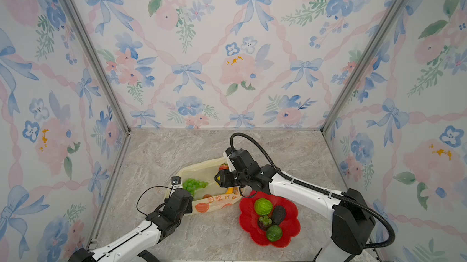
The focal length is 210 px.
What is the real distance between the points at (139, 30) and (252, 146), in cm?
76.8
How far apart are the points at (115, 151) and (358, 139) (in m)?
1.255
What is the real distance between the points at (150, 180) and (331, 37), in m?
1.028
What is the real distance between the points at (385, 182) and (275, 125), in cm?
59.9
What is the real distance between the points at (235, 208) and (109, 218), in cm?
54.8
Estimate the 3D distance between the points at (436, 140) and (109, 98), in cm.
130.1
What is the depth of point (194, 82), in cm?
103.6
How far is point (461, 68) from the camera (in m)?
0.574
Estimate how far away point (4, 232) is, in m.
0.530
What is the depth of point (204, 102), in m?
1.133
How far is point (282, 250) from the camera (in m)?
0.815
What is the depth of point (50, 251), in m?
0.687
